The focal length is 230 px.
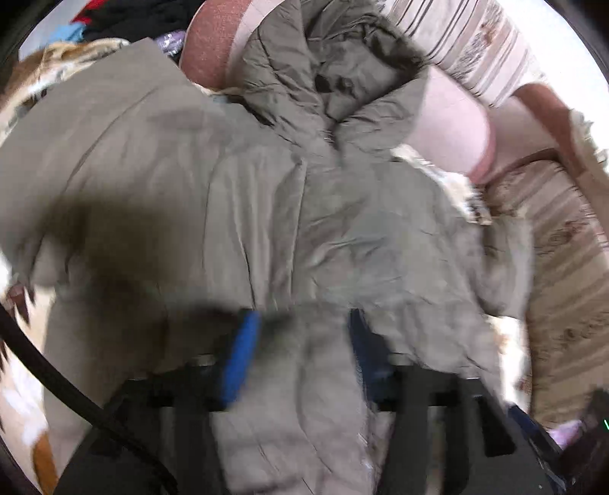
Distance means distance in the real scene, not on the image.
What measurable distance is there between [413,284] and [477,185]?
590mm

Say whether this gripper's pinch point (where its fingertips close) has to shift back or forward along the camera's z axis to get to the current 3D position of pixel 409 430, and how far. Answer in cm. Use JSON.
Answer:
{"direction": "back", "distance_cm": 8.8}

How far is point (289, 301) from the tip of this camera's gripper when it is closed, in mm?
39

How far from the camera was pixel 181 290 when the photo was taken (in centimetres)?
13.8

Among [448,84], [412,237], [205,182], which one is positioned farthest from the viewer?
[448,84]

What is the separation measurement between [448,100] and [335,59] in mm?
315

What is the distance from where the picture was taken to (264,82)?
23.3 centimetres

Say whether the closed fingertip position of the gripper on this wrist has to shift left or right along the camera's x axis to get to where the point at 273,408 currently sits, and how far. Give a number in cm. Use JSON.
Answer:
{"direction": "left", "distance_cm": 1.9}

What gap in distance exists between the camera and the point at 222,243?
0.164m

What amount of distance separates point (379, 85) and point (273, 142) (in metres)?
0.241

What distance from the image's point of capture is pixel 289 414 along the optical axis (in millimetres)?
129

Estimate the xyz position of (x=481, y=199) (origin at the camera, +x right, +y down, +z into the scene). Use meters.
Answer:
(0.531, -0.164, 0.532)

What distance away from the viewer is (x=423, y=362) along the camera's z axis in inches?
7.63

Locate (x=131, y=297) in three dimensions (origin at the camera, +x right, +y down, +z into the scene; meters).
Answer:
(-0.109, 0.027, 0.118)

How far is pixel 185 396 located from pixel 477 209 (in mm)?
665

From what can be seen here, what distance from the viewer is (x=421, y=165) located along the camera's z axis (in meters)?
0.456

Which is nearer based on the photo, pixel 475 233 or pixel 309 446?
pixel 309 446

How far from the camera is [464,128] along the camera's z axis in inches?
16.28

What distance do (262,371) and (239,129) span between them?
0.761ft

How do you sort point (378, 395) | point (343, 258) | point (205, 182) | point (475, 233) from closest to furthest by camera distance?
point (378, 395)
point (205, 182)
point (343, 258)
point (475, 233)

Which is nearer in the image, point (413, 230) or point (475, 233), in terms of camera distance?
point (413, 230)

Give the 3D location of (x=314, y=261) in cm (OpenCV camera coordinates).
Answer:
(0.9, 0.5, 19.2)

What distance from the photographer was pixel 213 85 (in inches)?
12.31

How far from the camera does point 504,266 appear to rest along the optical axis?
0.877 feet

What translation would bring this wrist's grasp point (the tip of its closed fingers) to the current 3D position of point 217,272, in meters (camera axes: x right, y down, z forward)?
(-0.059, -0.022, 0.023)

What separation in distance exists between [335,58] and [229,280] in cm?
34.6

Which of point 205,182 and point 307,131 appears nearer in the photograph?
point 205,182
